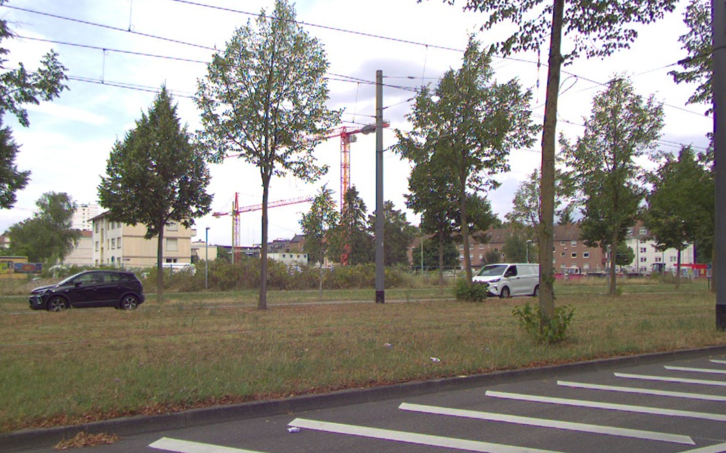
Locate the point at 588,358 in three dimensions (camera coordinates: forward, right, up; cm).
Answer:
(839, 313, -180)

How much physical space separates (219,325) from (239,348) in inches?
143

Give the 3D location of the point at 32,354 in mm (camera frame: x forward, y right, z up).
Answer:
(7379, -4603, -1712)

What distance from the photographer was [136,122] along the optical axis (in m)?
27.9

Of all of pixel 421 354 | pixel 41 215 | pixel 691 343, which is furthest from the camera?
pixel 41 215

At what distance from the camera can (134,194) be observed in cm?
2707

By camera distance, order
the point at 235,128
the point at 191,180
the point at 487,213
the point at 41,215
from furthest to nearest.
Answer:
the point at 41,215 > the point at 487,213 > the point at 191,180 > the point at 235,128

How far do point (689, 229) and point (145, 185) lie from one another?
54042 millimetres

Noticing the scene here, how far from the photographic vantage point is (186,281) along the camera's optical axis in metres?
38.7

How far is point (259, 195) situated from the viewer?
19052mm

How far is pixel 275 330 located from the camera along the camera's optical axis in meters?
10.9

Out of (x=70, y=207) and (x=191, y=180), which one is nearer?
(x=191, y=180)

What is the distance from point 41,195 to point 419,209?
5349 cm

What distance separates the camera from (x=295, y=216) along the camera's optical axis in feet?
118

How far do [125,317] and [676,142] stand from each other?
115 ft

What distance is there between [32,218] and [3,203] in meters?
48.7

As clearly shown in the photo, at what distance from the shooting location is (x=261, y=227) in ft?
62.4

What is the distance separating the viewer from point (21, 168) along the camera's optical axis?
2486 centimetres

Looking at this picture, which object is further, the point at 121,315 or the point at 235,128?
the point at 235,128

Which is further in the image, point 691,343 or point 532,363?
point 691,343

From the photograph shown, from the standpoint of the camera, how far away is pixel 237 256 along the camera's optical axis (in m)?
43.3

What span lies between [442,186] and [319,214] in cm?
939

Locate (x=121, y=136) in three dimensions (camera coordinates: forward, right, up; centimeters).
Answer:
(2823, -1248, 449)
